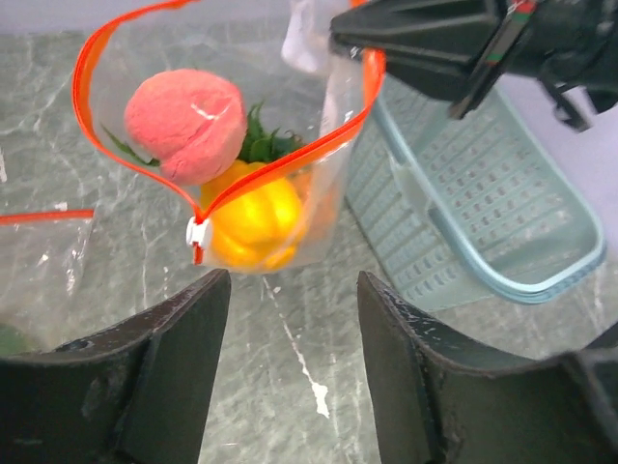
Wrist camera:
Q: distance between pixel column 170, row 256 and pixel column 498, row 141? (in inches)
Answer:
17.0
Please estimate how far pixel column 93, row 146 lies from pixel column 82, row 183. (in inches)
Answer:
2.1
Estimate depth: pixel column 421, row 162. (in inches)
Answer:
23.4
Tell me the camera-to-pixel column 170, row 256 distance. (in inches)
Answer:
17.0
